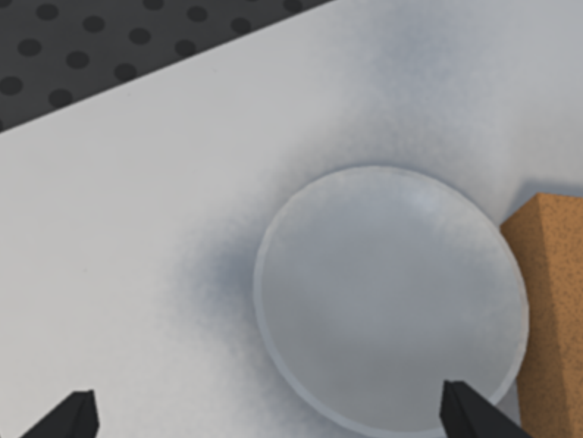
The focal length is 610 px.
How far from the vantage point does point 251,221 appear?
25.5 centimetres

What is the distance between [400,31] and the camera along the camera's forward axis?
1.021 ft

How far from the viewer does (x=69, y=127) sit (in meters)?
0.260

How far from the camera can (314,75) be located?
0.291m

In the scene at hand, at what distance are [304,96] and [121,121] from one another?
0.084 m

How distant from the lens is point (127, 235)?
0.800ft

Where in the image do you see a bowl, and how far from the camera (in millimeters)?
(388,300), 245 millimeters

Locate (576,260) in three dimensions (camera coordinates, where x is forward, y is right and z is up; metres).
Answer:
(0.230, 0.108, -0.016)

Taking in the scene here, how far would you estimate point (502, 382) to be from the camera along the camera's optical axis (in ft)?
0.723

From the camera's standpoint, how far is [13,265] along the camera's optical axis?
0.232 m

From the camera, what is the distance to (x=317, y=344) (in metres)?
0.233

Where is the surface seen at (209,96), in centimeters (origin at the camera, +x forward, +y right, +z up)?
(27.7, -3.7, 5.6)
